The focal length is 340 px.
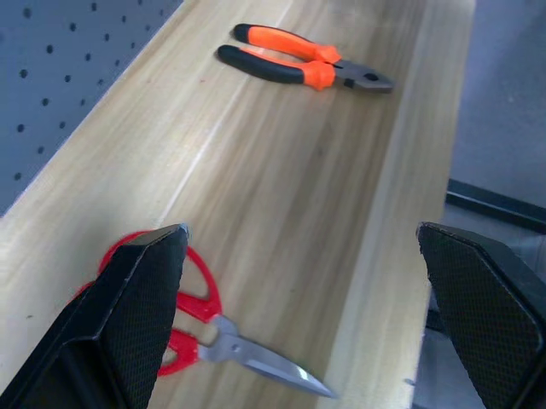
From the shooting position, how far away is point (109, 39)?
0.273 m

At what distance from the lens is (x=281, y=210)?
9.40 inches

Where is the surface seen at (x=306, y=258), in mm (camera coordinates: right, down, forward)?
(23, 34, 224)

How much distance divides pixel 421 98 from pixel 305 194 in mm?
147

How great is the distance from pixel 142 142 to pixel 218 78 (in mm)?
89

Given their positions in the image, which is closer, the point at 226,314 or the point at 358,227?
the point at 226,314

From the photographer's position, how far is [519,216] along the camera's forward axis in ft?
2.914

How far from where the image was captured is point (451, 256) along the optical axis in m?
0.083

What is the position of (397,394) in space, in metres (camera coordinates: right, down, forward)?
(0.072, 0.108, 0.192)

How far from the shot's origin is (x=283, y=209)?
240 millimetres

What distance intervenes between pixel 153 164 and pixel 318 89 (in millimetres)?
151

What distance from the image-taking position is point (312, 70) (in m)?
0.283

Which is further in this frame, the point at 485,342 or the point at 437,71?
the point at 437,71

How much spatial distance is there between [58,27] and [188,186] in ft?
0.447

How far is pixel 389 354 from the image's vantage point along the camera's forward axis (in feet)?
0.661

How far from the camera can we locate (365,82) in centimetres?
28.5

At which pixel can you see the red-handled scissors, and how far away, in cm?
(200, 302), 20.8 cm

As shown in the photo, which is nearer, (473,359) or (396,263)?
(473,359)
